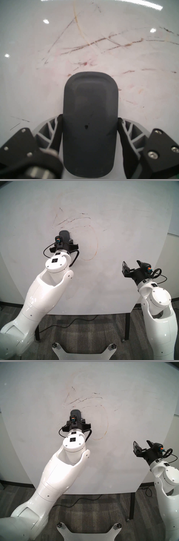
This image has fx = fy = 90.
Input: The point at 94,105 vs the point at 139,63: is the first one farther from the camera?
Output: no
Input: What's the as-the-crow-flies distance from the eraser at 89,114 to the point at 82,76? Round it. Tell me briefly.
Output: The distance is about 4 centimeters.
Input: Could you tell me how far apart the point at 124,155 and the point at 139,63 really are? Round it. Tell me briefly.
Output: I'd say 11 centimeters.
